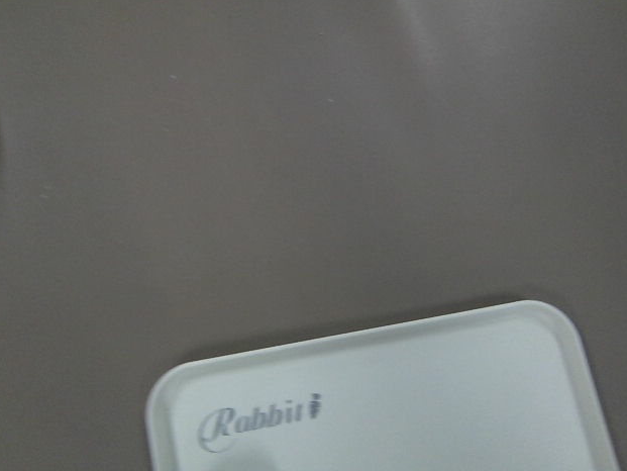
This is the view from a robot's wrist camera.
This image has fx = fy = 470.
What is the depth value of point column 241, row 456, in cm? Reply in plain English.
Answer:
Point column 241, row 456 appears at a camera distance of 31.8 centimetres.
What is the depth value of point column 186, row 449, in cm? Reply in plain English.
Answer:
Point column 186, row 449 appears at a camera distance of 31.8 centimetres.
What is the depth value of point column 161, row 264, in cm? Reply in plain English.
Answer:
Point column 161, row 264 appears at a camera distance of 34.1 centimetres.
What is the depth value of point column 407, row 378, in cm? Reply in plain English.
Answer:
Point column 407, row 378 appears at a camera distance of 33.2 centimetres.
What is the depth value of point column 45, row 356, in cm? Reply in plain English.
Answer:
Point column 45, row 356 appears at a camera distance of 32.6 centimetres.
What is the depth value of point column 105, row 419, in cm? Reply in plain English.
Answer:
Point column 105, row 419 appears at a camera distance of 32.0 centimetres.
